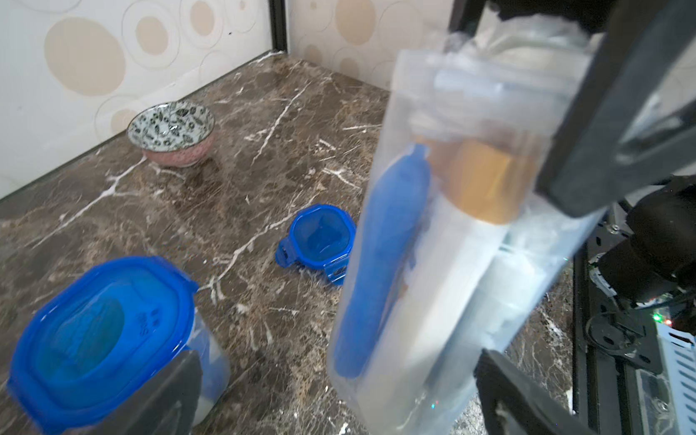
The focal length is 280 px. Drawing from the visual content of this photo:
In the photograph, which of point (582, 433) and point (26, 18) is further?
point (26, 18)

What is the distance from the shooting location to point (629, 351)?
12.71 inches

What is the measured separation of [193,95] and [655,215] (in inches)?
28.02

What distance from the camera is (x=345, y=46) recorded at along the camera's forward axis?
0.68 meters

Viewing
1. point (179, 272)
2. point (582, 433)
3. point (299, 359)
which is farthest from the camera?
point (299, 359)

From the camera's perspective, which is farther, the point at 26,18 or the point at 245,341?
the point at 26,18

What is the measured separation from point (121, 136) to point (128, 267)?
404mm

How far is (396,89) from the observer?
92 mm

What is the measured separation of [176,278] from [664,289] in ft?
1.59

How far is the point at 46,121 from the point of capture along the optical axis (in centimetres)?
39.8

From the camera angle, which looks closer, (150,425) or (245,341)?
(150,425)

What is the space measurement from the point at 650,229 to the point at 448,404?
33.7cm

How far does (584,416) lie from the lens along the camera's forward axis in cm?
29.1

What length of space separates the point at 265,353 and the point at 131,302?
159mm

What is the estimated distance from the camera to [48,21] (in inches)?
14.15

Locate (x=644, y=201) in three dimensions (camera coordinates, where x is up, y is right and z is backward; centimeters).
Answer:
(1.6, 31.6, -30.8)

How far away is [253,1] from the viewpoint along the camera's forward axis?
632 mm

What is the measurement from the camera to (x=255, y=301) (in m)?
0.32

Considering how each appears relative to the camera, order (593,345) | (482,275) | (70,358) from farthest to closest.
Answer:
(593,345) > (70,358) > (482,275)

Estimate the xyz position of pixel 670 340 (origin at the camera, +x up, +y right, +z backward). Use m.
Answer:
(-0.132, 0.372, -0.340)

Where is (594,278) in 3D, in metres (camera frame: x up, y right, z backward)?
(-0.072, 0.315, -0.371)

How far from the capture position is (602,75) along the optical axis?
56 millimetres

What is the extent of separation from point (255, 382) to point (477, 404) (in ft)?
0.72
